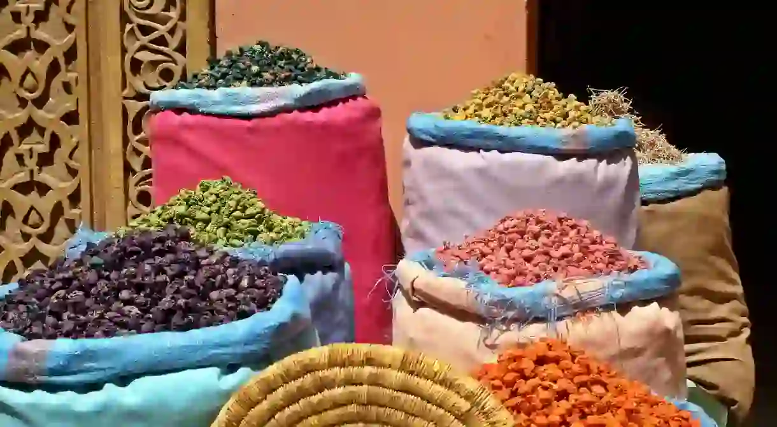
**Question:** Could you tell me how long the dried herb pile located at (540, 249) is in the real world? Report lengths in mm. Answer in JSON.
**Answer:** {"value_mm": 361}

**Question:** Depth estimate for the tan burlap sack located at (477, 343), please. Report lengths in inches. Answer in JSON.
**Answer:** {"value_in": 83.4}

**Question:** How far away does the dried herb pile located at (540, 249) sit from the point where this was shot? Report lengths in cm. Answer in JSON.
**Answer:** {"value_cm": 220.9}

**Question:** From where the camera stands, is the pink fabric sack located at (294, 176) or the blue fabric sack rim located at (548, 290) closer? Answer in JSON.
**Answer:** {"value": "blue fabric sack rim"}

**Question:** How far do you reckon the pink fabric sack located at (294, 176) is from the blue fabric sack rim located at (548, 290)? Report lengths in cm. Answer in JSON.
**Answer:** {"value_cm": 75.0}

